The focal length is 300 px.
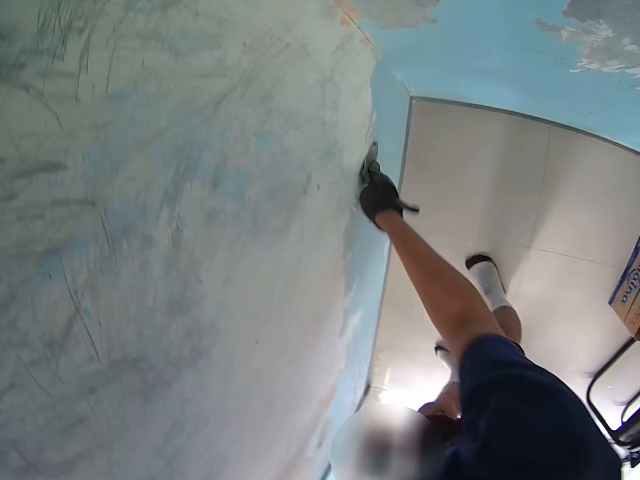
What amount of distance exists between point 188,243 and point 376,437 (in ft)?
6.30

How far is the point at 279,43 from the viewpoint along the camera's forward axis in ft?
0.78

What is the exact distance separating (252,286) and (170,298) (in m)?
0.12

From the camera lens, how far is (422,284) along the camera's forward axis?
441mm

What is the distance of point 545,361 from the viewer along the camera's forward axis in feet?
3.66

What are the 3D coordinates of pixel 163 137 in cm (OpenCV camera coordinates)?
(-10.1, -6.5, 16.2)

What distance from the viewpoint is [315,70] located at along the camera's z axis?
1.035 feet

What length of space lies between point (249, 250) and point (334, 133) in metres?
0.23

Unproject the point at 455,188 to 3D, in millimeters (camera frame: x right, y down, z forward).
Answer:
(515, -199, 1041)

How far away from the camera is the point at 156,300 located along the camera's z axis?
0.18m

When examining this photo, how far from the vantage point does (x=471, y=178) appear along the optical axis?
0.99 meters

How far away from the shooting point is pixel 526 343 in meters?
1.13

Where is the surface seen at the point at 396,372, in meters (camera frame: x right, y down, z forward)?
(0.447, 0.787, 1.596)

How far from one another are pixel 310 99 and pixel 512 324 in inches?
34.98

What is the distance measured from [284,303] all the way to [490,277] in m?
1.02

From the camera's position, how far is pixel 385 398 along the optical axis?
62.12 inches

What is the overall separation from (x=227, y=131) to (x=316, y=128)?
6.52 inches

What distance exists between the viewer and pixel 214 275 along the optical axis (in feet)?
0.80
